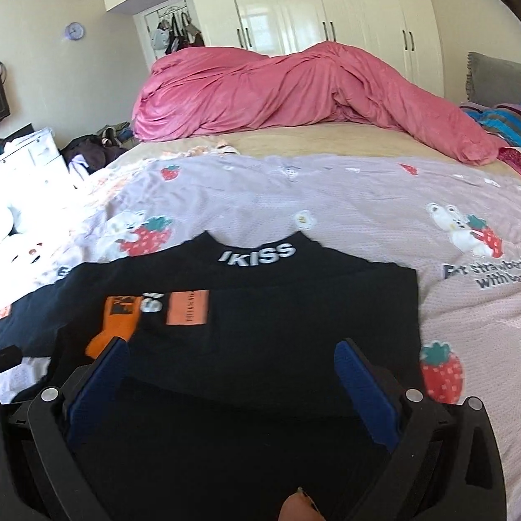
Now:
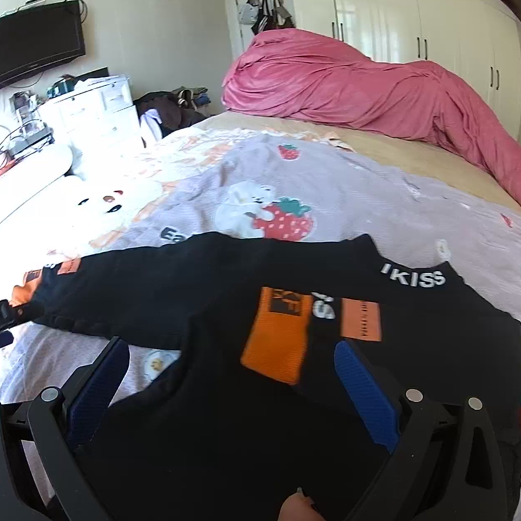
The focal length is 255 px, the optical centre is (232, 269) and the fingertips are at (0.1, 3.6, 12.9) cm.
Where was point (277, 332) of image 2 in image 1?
[113, 329]
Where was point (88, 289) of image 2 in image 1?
[14, 326]
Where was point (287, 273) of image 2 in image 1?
[134, 281]
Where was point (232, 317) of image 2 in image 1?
[85, 324]
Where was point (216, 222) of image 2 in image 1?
[95, 254]
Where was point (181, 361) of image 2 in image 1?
[52, 363]
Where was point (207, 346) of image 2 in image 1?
[67, 349]
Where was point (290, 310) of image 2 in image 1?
[124, 311]
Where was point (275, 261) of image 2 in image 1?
[126, 274]
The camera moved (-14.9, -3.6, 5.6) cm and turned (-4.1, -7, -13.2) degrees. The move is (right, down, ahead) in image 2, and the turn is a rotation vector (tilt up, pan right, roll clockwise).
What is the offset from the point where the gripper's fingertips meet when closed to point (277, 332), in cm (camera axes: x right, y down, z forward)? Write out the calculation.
Match in image 1: (113, 329)
Lens distortion: too large to triangulate
Estimated depth ≈ 21.7 cm
Right of the camera ≈ 4.0 cm
Down from the camera ≈ 5.5 cm
From the fingertips = (right, down, depth) - fingertips = (4.0, 5.5, 21.7) - (0.1, 3.6, 12.9) = (3.9, 1.9, 8.8) cm
Would the fingertips close on that exact spot? no
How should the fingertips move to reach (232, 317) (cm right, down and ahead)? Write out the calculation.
Match in image 1: (85, 324)
Lens distortion: too large to triangulate
Estimated depth ≈ 23.0 cm
Right of the camera = (x - centre x) × depth / focal length = (232 - 232) × 23.0 / 255 = 0.0 cm
Down from the camera = (y - centre y) × depth / focal length = (317 - 269) × 23.0 / 255 = 4.3 cm
From the fingertips = (right, down, depth) - fingertips = (0.0, 4.3, 23.0) - (0.1, 3.6, 12.9) = (-0.1, 0.7, 10.1) cm
Would the fingertips close on that exact spot? no
